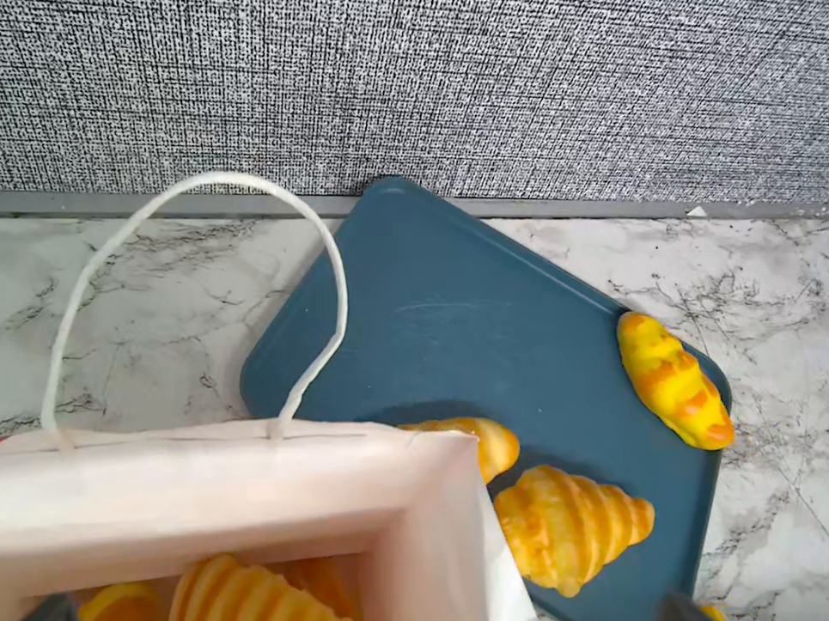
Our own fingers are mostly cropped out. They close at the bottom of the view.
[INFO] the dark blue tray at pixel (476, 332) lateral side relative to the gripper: right
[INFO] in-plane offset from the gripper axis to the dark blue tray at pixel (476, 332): 11 cm right / 17 cm down
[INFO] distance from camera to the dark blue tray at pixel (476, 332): 50 cm
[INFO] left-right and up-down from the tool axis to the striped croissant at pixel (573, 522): 15 cm right / 22 cm down
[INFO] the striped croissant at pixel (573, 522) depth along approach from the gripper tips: 22 cm
